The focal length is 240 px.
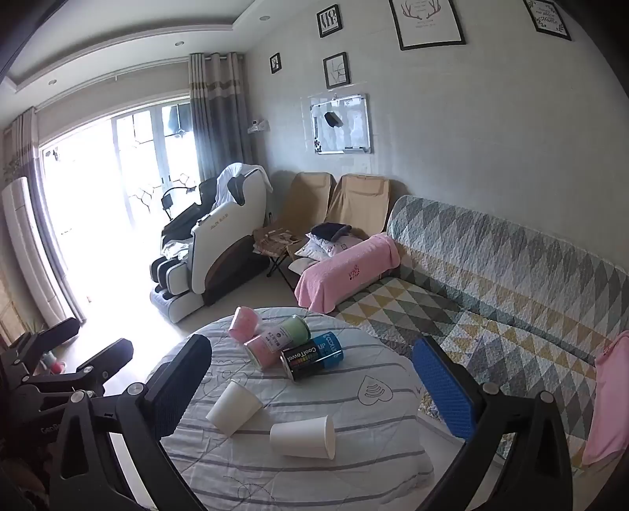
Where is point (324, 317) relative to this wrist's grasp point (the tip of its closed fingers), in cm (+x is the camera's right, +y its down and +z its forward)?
(3.4, 8.2, 46.3)

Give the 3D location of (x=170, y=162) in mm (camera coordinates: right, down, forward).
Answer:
(-1586, -1208, 2223)

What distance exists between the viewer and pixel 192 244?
159.0 cm

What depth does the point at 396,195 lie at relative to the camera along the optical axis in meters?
1.444

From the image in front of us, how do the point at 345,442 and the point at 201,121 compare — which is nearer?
the point at 345,442

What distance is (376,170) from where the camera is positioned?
1.493m

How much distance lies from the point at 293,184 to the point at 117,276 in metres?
2.218

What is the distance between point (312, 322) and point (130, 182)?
2627 millimetres

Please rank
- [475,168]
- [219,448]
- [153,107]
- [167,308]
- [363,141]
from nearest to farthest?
[219,448] < [475,168] < [363,141] < [167,308] < [153,107]

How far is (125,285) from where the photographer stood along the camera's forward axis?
2.219 meters

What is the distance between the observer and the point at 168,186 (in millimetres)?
2286

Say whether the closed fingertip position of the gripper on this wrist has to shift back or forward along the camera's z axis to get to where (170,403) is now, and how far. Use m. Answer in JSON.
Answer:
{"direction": "back", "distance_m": 0.061}

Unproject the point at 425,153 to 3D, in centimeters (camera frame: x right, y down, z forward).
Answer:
(66.0, -66.5, 116.4)

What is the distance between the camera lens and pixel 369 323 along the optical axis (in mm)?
1009

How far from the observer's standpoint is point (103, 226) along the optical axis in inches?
74.00

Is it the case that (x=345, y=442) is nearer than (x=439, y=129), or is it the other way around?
(x=345, y=442)

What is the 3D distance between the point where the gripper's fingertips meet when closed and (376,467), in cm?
30.0

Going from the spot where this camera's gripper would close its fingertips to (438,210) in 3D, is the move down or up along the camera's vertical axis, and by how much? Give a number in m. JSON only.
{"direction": "up", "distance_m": 0.354}

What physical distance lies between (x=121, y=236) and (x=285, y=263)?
1.891 m

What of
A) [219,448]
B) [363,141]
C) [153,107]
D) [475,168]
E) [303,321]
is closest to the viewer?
[219,448]

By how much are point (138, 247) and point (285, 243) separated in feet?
5.906

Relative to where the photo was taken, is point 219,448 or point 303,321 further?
point 303,321

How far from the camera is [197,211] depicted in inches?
83.21

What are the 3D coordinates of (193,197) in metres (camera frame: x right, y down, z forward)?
(-1.171, -0.728, 2.166)

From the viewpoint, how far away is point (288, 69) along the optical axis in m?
1.638

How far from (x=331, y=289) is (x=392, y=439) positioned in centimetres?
79.6

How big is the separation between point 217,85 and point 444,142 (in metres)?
2.403
